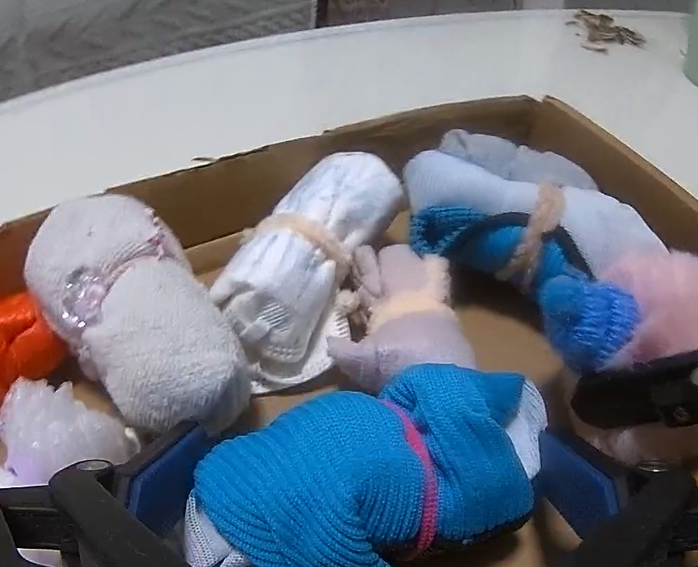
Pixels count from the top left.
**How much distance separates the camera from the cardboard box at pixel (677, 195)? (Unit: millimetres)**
189

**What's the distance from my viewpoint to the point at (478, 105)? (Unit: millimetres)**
240

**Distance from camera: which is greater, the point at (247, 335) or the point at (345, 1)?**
point at (345, 1)

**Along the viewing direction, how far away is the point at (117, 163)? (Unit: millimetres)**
287

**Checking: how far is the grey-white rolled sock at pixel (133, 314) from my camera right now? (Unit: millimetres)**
149

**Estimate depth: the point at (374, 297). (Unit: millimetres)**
178

